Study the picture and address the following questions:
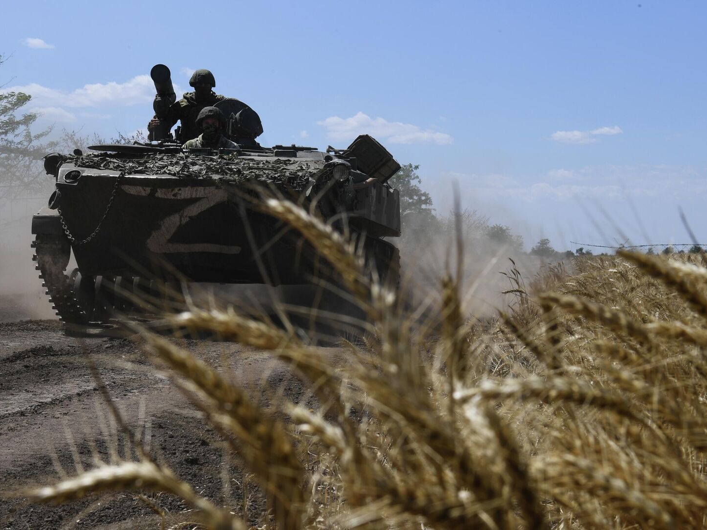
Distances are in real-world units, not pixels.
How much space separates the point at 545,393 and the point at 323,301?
9360mm

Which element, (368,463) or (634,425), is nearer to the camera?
(368,463)

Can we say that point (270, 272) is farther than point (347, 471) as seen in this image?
Yes

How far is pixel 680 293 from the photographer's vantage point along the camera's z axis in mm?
1342

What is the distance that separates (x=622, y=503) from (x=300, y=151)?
33.7ft

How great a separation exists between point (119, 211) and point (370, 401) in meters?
8.46

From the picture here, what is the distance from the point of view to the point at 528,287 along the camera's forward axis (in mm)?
7122

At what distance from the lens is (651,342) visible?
4.39 ft

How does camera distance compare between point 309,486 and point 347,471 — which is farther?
point 309,486

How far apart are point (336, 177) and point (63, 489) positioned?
8201 millimetres

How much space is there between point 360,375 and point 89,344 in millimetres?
7762

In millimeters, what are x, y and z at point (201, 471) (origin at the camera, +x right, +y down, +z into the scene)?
(-707, 958, 4084)

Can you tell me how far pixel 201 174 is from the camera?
29.2ft

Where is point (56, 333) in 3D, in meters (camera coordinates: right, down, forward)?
(-3.19, 0.74, 9.46)

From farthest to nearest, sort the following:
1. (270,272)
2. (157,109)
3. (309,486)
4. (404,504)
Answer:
(157,109) → (270,272) → (309,486) → (404,504)

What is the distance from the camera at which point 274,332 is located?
110 centimetres

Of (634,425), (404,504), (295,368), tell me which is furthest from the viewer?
(634,425)

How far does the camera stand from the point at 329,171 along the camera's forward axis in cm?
927

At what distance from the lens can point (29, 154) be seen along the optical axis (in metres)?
29.0

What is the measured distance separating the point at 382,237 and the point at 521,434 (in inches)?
451

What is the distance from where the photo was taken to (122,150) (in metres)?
10.4

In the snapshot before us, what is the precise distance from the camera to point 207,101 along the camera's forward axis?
12501 millimetres

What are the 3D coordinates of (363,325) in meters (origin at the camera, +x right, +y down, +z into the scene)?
(0.02, 0.09, 1.33)
